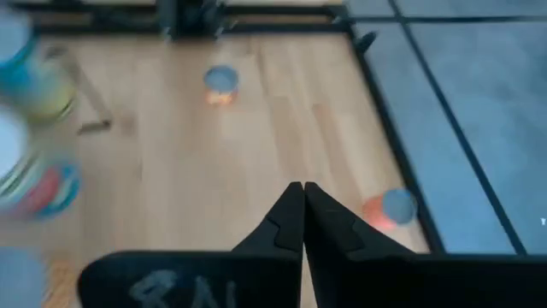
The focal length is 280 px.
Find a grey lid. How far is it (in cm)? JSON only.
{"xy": [399, 208], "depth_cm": 46.6}
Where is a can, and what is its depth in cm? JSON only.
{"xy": [220, 79], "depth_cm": 51.5}
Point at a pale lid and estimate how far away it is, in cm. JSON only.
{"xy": [14, 128], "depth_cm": 20.5}
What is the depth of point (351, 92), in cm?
61.0
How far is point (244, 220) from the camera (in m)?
0.457
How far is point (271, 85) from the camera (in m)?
0.572
